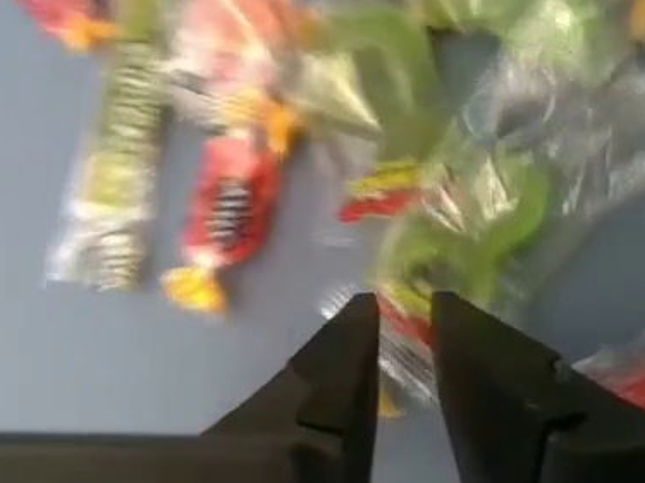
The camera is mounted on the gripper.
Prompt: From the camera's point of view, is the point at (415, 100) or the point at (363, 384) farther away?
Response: The point at (415, 100).

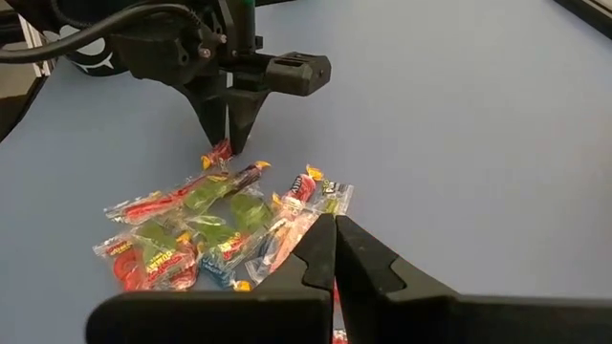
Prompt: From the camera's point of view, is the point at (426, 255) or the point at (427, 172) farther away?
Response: The point at (427, 172).

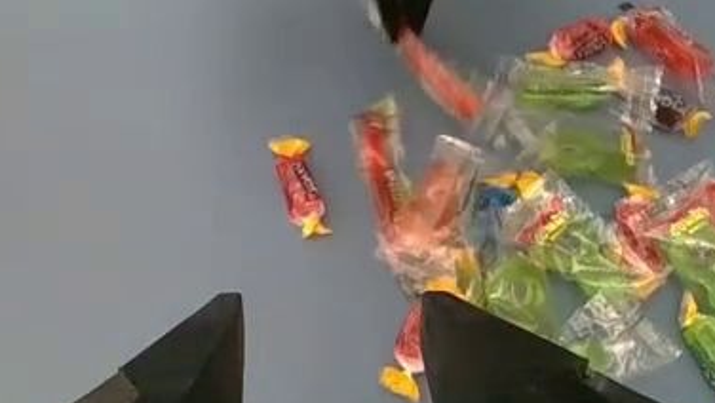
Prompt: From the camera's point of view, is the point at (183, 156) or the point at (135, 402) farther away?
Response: The point at (183, 156).

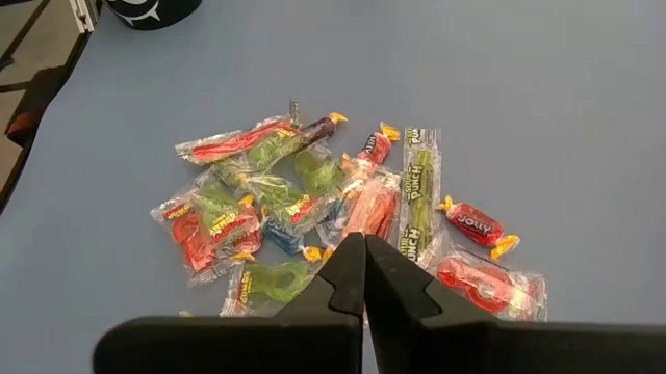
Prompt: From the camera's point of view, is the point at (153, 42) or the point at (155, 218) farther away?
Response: The point at (153, 42).

